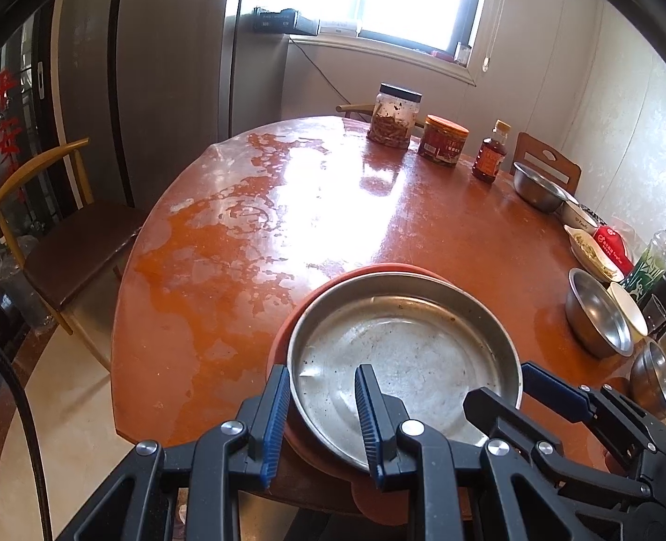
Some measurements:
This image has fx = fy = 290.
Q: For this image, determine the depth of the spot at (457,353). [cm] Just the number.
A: 15.6
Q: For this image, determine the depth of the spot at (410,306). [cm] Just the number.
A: 17.4
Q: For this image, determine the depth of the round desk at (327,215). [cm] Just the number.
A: 32.6
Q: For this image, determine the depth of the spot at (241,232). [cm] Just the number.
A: 27.7
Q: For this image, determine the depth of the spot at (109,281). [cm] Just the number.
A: 108.3
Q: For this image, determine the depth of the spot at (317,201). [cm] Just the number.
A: 34.5
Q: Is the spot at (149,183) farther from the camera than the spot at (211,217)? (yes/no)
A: Yes
